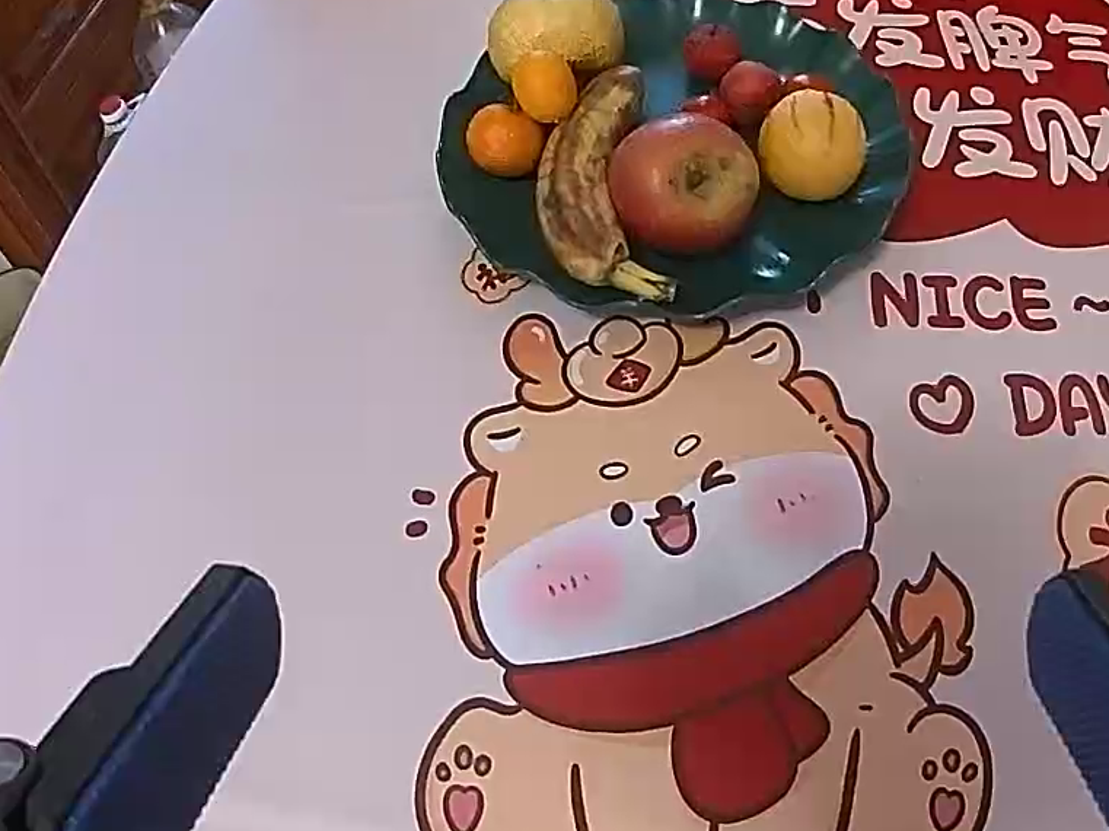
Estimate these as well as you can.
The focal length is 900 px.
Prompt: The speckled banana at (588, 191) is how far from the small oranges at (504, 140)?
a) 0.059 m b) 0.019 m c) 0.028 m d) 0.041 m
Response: a) 0.059 m

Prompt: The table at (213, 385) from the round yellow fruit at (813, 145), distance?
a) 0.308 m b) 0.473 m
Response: a) 0.308 m

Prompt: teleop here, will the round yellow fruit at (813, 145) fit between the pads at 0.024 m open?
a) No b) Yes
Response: a) No

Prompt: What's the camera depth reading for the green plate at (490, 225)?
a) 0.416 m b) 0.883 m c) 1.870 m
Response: a) 0.416 m

